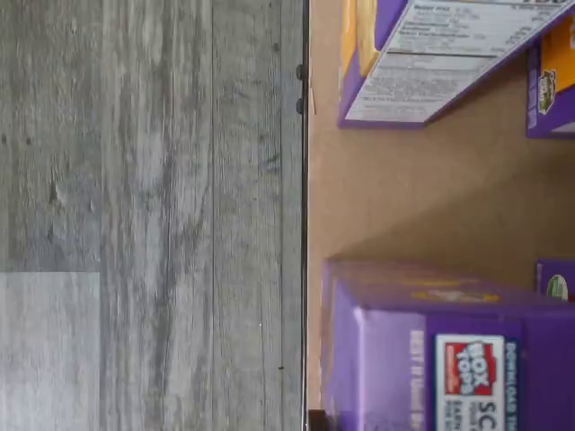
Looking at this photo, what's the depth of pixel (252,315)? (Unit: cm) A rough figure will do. Approximately 37 centimeters.
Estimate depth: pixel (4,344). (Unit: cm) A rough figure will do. I'd say 37 centimeters.
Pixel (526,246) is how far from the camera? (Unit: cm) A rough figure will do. Close to 31 centimeters.
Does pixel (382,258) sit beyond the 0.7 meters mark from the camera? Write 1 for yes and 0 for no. 0
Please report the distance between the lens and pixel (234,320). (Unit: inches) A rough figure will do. Roughly 15 inches.
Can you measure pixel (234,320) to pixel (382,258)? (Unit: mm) My estimate is 122 millimeters.
